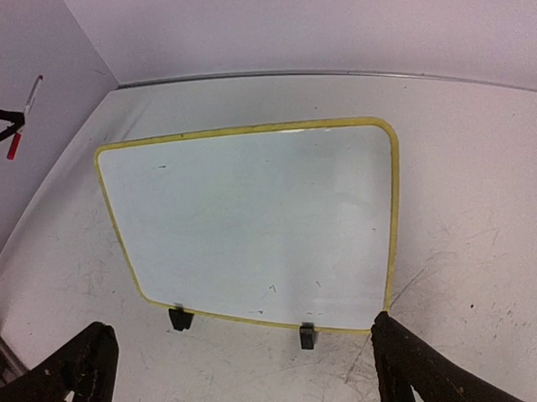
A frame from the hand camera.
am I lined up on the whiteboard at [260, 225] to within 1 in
No.
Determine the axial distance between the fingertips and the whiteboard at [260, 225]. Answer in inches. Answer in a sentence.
Looking down the gripper's axis, the fingertips are behind the whiteboard at [260, 225] by 7 in.
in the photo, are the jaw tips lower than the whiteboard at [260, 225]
Yes.
